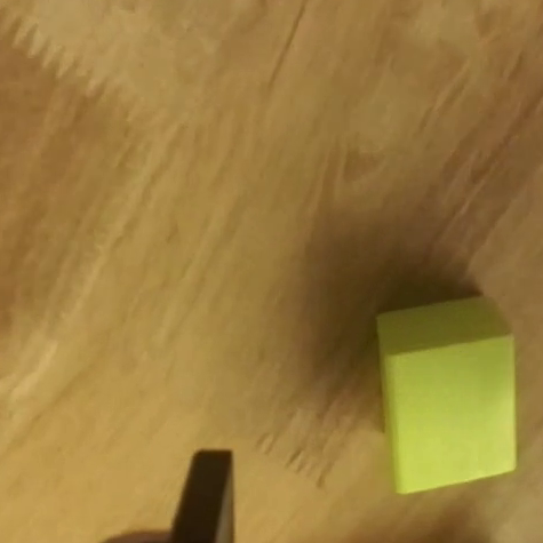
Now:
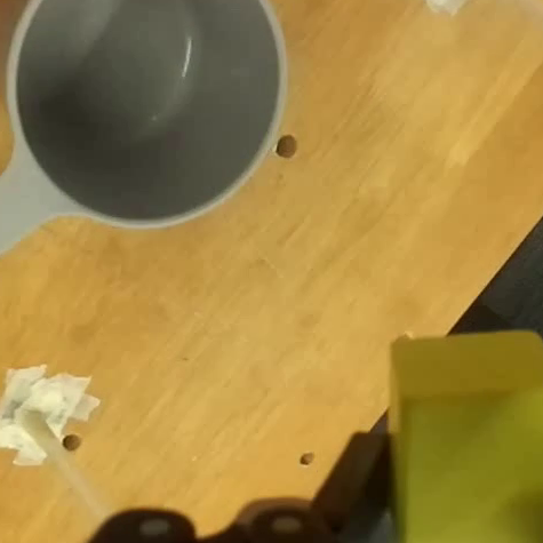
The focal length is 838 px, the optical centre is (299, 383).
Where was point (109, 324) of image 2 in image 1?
out of view
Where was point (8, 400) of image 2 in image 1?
out of view
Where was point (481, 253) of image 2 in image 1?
out of view
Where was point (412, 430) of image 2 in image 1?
moved
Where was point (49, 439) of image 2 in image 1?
out of view
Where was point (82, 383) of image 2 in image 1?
out of view
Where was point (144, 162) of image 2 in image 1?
out of view
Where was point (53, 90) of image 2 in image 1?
out of view
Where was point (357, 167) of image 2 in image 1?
out of view
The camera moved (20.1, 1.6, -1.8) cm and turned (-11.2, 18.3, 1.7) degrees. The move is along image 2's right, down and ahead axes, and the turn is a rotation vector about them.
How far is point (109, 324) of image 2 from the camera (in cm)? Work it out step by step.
Same point in image 1: out of view, so can't triangulate
Depth ~ 35.1 cm
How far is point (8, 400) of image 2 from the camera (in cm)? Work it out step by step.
Same point in image 1: out of view, so can't triangulate
Depth ~ 34.8 cm
